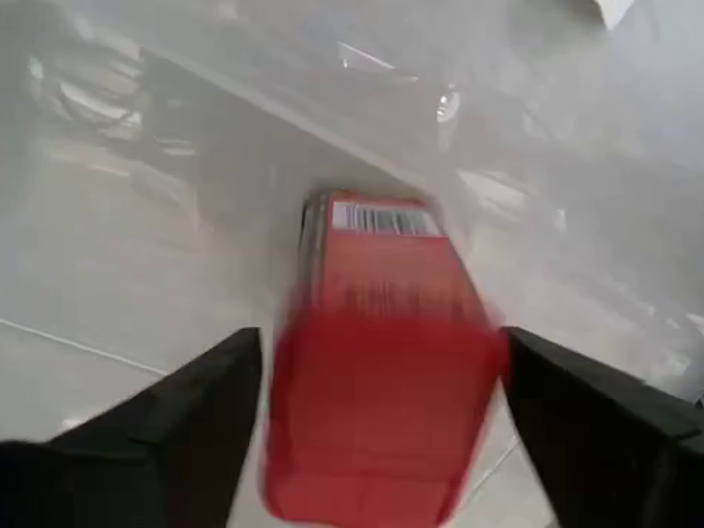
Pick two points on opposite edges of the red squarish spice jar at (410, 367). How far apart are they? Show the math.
Physical span ~ 4.7 cm
Edge pixels: (275, 350), (499, 379)
Span in the image = sqrt((499 - 275)**2 + (379 - 350)**2) = 226 px
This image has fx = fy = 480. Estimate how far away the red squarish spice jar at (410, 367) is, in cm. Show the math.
Distance = focal length * physical span / span in the image = 480 * 4.7 / 226 = 10.0 cm
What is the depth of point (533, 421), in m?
0.091
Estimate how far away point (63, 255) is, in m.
0.171
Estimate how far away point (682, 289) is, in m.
0.204
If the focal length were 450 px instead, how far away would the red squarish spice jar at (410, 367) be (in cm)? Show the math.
Distance = focal length * physical span / span in the image = 450 * 4.7 / 226 = 9.4 cm
